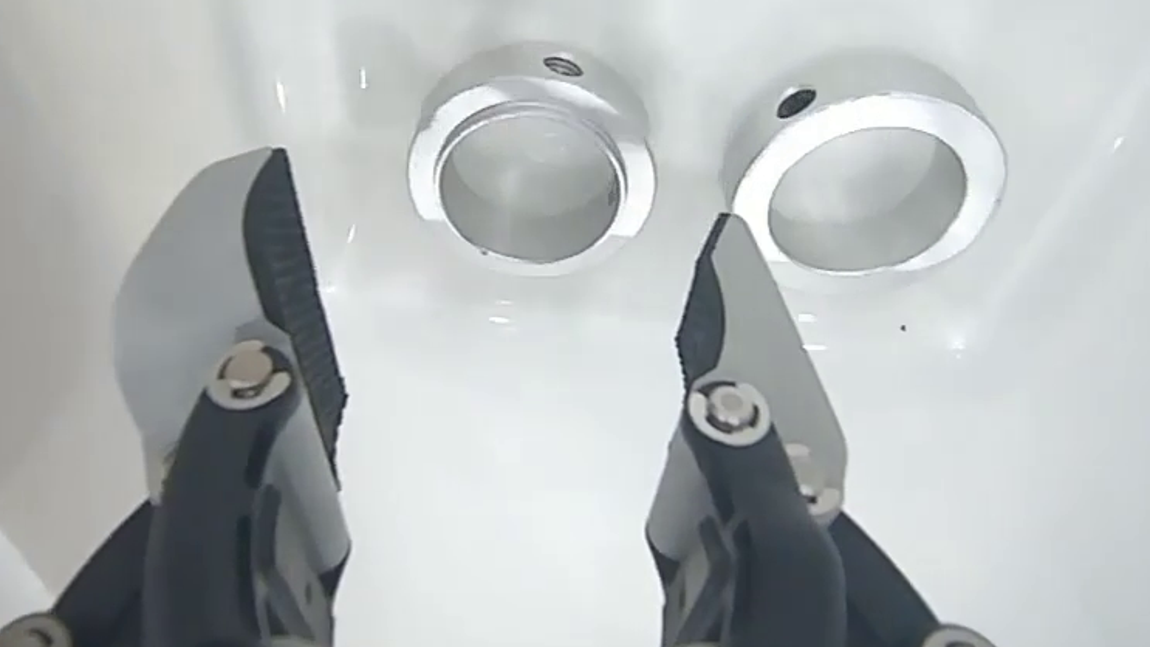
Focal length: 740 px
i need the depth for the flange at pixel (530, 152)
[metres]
0.154
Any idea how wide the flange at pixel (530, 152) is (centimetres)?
4.6
